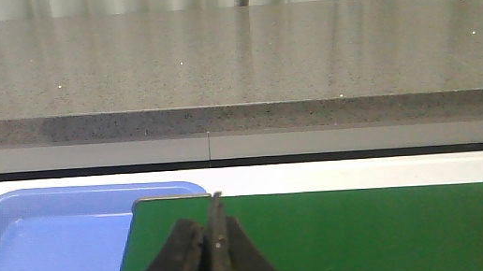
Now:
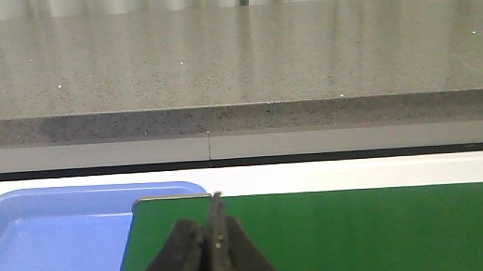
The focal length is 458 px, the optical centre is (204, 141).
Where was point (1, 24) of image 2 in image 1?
[1, 25]
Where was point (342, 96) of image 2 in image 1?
[341, 96]
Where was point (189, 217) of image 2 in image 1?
[189, 217]
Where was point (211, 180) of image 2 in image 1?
[210, 180]
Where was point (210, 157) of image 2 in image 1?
[209, 157]
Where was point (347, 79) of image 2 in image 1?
[347, 80]
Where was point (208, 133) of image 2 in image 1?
[208, 133]
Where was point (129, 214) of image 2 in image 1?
[129, 214]
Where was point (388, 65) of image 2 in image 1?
[388, 66]
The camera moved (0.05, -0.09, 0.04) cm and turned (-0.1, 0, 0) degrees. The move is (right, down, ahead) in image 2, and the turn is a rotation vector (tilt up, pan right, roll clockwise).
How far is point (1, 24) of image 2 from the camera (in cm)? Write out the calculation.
In image 1: (1, 25)
Lens distortion: small
With the camera's turn undone = (1, 25) rotated by (0.1, 0, 0) degrees = (1, 24)
Shift in x = 1 - 1 = 0 px, too small to triangulate
Depth ≈ 109.3 cm
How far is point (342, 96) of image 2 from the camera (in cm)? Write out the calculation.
In image 1: (341, 96)
Lens distortion: small
With the camera's turn undone = (341, 96) rotated by (0.1, 0, 0) degrees = (341, 95)
Shift in x = 341 - 342 = -1 px, too small to triangulate
Depth ≈ 59.9 cm
